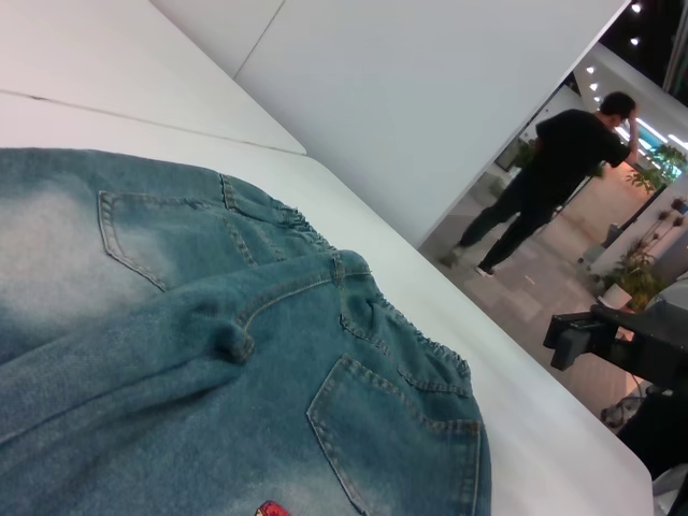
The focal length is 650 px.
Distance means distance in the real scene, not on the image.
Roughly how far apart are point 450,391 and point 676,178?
14.514 feet

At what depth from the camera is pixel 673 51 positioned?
4343 millimetres

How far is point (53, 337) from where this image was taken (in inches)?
11.73

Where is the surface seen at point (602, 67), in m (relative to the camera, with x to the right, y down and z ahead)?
(1.819, -1.333, 4.525)

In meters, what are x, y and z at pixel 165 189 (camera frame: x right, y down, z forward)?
(-0.126, -0.053, 0.485)

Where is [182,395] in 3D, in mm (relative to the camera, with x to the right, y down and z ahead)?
(-71, 62, 304)

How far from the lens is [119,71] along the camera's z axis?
0.668 m

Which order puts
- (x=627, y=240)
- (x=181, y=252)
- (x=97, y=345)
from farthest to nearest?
(x=627, y=240)
(x=181, y=252)
(x=97, y=345)

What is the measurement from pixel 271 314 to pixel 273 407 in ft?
0.208

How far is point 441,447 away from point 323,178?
0.487m

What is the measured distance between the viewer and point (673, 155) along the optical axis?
432.8cm

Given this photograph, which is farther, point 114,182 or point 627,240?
point 627,240

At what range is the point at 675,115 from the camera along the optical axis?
14.451 ft

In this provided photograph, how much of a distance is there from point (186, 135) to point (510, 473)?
423 mm

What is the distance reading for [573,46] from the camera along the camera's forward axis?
2.738 feet

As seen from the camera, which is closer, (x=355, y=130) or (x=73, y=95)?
(x=73, y=95)

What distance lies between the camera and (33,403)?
0.742 ft

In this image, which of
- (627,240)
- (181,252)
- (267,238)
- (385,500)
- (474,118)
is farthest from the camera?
(627,240)

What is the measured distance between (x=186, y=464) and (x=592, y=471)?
18.67 inches

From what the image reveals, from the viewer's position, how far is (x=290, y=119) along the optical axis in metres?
0.959

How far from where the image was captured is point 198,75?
86.4 cm

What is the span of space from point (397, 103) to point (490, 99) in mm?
125

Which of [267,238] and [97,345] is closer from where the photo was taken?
[97,345]
